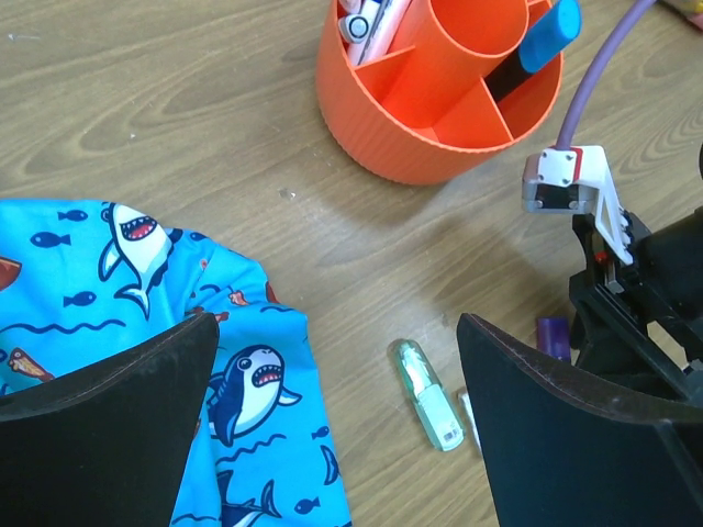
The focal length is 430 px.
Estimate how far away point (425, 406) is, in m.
0.310
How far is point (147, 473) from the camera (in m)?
0.101
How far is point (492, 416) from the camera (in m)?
0.114
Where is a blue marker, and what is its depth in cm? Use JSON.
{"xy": [557, 27], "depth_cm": 22.5}
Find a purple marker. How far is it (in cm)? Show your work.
Position in the image: (553, 328)
Edges: (537, 340), (569, 340)
Apparent span = 569 - 537 = 32 px
True span ~ 2.5 cm
Distance from the camera = focal length * true span / apparent span = 430 * 2.5 / 32 = 33.6 cm
